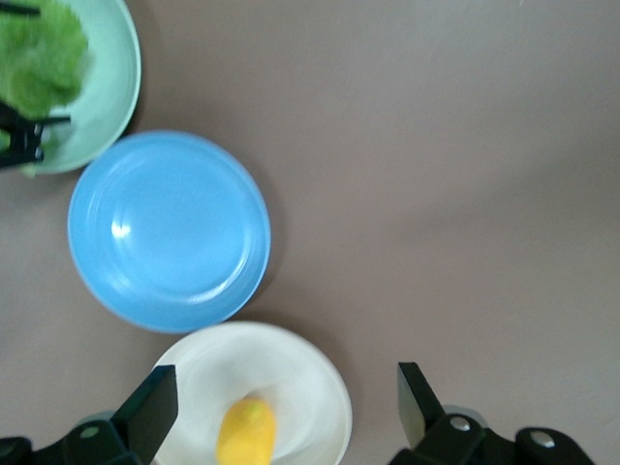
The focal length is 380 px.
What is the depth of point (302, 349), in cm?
39.5
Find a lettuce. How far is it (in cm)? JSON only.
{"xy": [44, 47], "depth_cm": 31.6}
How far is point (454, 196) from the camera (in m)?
0.375
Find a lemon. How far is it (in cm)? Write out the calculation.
Position in the image: (246, 440)
Endpoints: (220, 431), (275, 431)
Size in the image = 275 − 220 = 55 px
Physical size ≈ 5.7 cm
Distance from the camera = focal length × physical size ÷ size in the image = 380 × 5.7 ÷ 55 = 39.4 cm
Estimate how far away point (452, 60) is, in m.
0.349
